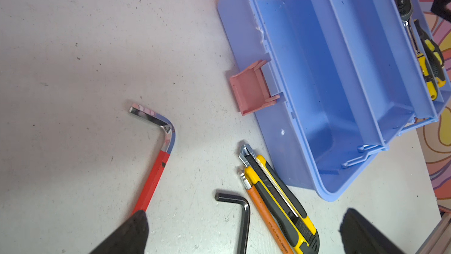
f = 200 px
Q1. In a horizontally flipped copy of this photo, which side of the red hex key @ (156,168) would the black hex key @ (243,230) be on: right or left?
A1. Left

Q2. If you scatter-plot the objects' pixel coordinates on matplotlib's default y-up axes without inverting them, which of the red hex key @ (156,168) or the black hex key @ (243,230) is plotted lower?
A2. The red hex key

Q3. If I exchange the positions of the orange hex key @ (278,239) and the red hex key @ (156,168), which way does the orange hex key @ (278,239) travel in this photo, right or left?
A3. Left

